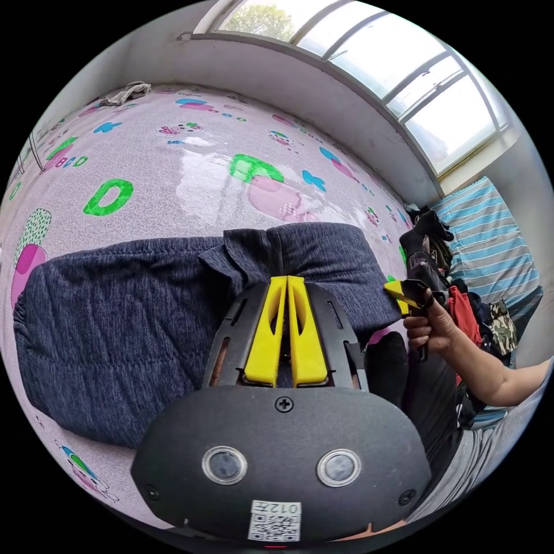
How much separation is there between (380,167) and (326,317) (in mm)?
1581

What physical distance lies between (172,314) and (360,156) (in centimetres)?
152.7

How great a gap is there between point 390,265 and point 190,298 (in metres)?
0.561

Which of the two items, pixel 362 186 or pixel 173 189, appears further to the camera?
pixel 362 186

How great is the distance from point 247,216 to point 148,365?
0.247 m

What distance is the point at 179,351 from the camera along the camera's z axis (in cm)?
11.8

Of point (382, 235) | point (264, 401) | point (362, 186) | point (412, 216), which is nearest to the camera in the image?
point (264, 401)

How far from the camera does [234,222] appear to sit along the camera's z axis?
0.796 ft

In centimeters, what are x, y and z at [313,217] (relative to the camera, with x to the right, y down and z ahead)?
(7.6, -14.5, 34.4)

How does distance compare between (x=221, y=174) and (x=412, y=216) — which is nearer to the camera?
(x=221, y=174)

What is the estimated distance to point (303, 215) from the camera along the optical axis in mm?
331

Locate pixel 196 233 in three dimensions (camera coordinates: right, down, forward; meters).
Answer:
(-0.118, -0.068, 0.207)

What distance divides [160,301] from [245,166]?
13.26 inches

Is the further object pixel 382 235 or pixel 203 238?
pixel 382 235

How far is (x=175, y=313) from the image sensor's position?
0.128m

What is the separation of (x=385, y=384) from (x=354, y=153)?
1.464 meters

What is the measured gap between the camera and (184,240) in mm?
148

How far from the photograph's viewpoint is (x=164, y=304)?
0.124 metres

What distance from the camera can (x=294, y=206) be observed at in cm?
32.8

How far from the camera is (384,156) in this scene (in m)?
0.905

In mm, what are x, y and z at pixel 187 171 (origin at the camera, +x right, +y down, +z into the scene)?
(-173, -207, 236)

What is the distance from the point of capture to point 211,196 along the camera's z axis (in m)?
0.240

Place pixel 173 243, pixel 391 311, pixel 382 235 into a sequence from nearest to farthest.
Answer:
pixel 173 243 → pixel 391 311 → pixel 382 235
